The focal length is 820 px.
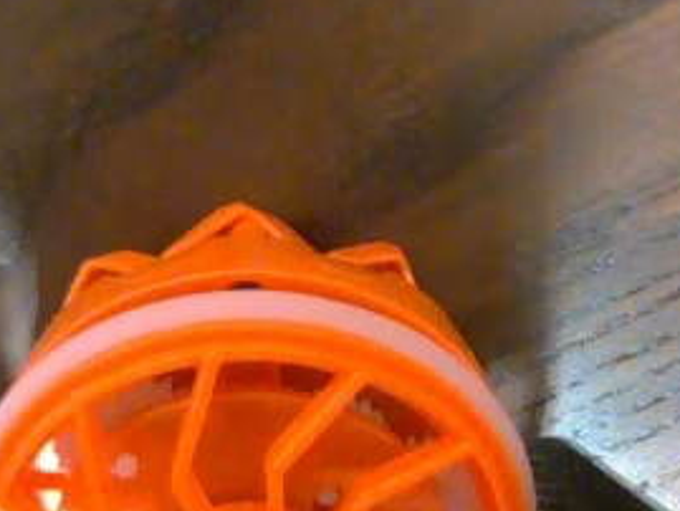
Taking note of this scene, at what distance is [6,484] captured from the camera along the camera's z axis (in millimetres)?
73

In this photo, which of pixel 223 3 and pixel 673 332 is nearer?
pixel 223 3

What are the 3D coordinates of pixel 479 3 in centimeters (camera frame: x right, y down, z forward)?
(1.3, -2.4, 7.8)

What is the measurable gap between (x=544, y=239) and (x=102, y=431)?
50mm

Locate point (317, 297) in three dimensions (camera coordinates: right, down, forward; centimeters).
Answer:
(-0.2, 0.4, 7.5)

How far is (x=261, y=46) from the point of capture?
3.07 inches

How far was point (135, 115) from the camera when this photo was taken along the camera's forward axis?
3.15 inches

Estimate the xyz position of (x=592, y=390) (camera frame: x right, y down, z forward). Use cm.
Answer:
(2.9, 1.6, 10.0)

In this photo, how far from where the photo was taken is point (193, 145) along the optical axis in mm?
82

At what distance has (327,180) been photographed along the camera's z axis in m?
0.09

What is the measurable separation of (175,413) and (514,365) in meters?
0.04

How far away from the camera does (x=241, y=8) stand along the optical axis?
3.00 inches

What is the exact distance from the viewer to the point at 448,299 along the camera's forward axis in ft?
0.30

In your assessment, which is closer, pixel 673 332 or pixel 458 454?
pixel 458 454

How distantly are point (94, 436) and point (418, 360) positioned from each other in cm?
3.0

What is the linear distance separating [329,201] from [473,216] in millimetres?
15

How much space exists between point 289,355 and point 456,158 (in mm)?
28

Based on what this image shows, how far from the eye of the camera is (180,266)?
79mm

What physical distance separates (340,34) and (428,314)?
29mm

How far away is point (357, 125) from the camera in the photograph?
0.270 ft
